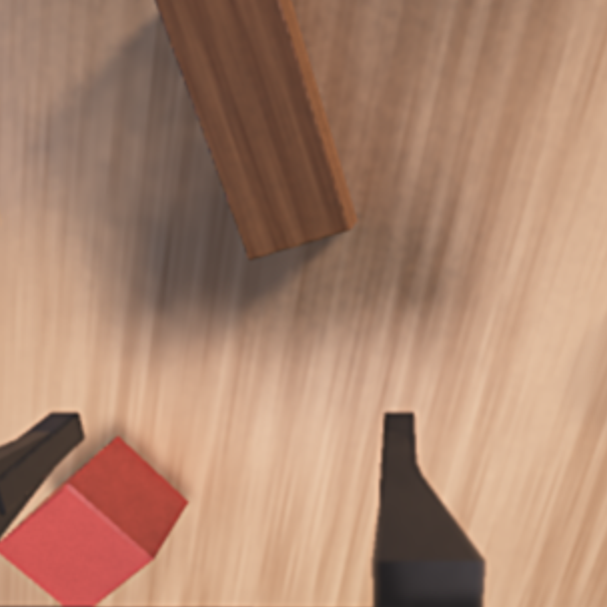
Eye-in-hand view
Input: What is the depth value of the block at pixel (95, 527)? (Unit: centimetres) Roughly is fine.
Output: About 16 centimetres
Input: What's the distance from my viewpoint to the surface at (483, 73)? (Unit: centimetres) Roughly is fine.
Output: About 15 centimetres
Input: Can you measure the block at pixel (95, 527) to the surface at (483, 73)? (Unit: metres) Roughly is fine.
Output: About 0.16 metres
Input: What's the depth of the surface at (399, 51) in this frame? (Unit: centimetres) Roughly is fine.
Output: About 16 centimetres
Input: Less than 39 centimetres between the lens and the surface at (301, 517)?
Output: Yes
